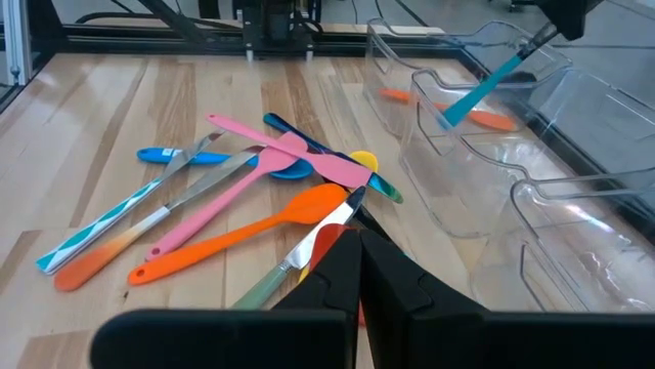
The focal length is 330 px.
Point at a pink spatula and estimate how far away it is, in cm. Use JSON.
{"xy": [344, 172], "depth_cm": 36.3}
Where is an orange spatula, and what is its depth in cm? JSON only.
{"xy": [498, 122], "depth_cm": 51.5}
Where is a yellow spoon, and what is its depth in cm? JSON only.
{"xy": [364, 157], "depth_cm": 40.0}
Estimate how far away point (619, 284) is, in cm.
32.0
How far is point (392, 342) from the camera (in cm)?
6.9
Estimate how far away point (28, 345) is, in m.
0.231
